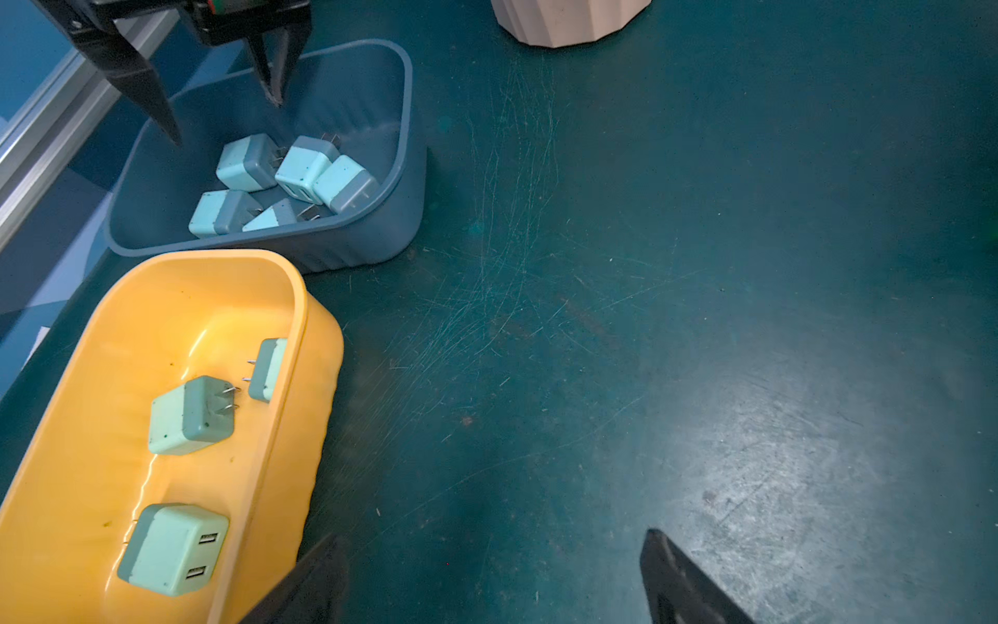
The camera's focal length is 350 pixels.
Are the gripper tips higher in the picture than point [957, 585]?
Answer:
yes
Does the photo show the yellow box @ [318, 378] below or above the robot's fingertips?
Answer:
above
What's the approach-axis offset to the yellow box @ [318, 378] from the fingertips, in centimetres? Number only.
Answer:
11.5
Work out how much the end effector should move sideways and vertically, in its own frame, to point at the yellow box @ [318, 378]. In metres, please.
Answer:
left by 0.106 and down by 0.032
